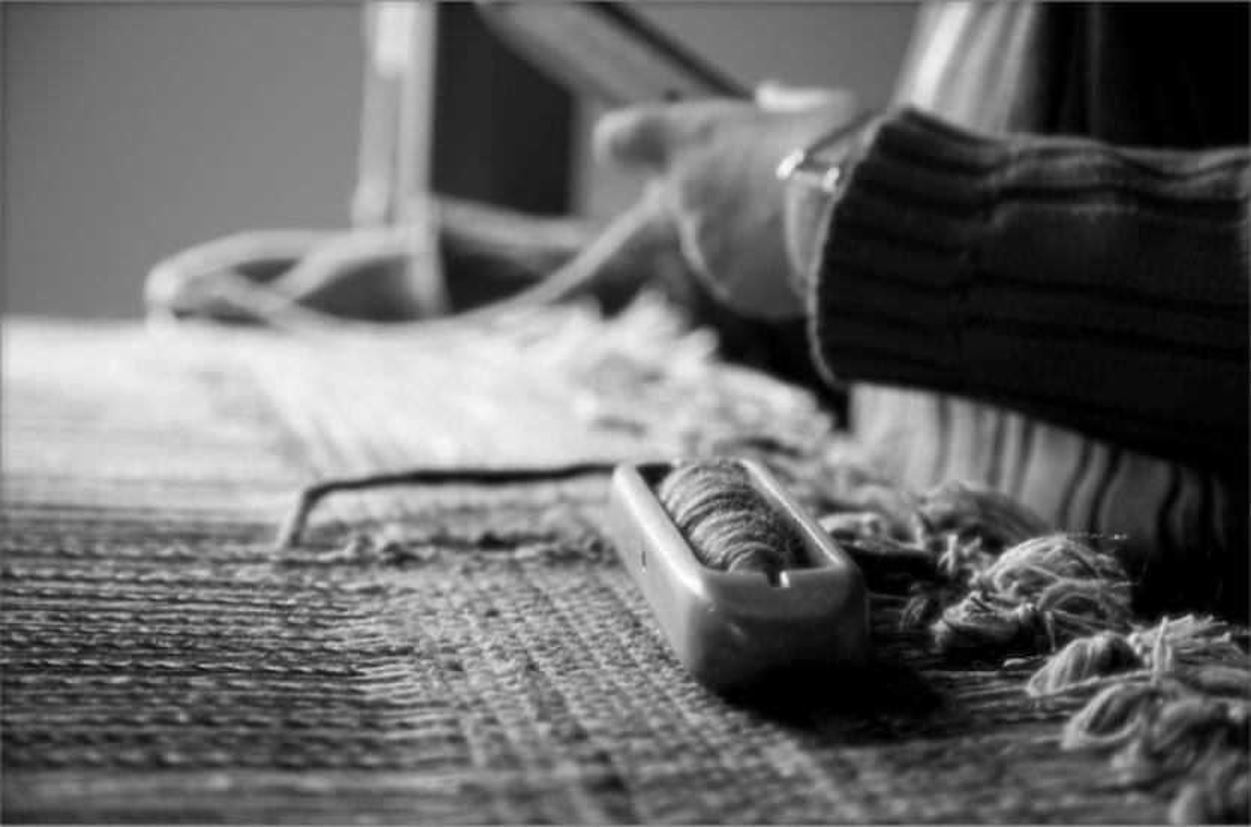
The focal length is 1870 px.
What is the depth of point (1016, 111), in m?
0.79
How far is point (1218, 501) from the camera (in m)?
0.65
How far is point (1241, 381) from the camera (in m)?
0.61
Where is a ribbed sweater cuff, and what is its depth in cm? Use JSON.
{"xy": [902, 253], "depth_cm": 62.4}
